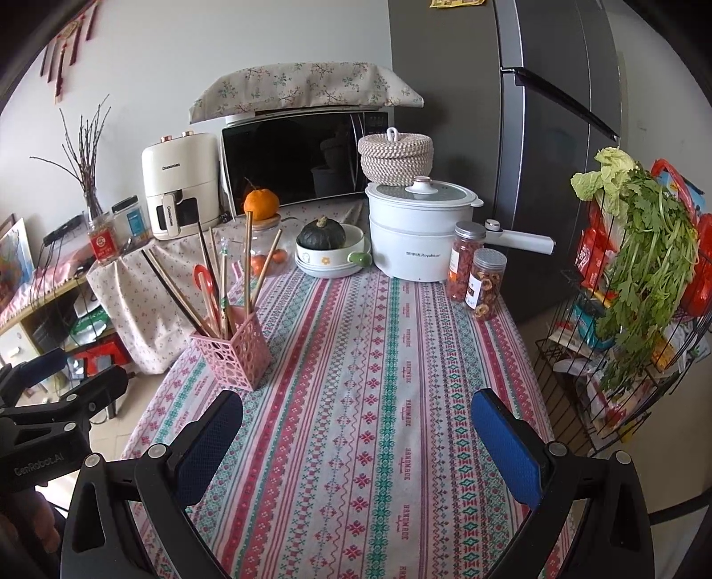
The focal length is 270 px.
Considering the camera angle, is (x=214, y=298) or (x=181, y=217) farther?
(x=181, y=217)

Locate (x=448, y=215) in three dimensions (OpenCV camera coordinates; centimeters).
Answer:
(16.1, -17.4, 44.8)

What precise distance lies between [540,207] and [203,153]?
3.041 ft

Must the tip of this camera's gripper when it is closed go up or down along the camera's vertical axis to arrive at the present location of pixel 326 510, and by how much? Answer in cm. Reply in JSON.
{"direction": "down", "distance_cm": 16.8}

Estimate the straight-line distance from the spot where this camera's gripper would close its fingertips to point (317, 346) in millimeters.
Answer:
311

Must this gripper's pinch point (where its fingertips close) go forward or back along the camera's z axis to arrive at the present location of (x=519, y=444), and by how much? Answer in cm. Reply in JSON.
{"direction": "back", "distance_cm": 6.0}

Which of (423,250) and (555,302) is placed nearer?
(423,250)

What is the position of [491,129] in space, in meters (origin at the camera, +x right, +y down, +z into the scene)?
(0.334, -0.458, 0.513)

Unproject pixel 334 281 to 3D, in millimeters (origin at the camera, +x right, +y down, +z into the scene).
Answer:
(-49, -68, 580)

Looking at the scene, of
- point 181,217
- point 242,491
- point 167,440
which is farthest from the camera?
point 181,217

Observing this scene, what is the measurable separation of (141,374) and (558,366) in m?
1.246

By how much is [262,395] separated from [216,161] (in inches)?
26.12

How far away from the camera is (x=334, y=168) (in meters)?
0.666

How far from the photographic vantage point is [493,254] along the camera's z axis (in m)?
0.415

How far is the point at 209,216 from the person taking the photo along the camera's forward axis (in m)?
0.665

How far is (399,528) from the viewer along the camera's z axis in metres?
0.209

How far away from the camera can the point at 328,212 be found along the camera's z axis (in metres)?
0.763

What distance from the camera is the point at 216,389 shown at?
1.192 feet

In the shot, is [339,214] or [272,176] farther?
[339,214]

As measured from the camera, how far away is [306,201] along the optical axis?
69.4cm

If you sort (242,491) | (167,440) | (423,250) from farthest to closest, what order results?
(423,250) > (167,440) > (242,491)

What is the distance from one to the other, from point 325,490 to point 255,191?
568mm

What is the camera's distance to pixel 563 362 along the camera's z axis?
440 mm

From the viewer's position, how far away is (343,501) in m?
0.239

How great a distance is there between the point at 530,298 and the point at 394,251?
60.5cm

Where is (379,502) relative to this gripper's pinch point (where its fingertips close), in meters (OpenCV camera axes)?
(0.022, 0.161, 0.107)

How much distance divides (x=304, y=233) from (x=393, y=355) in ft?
1.072
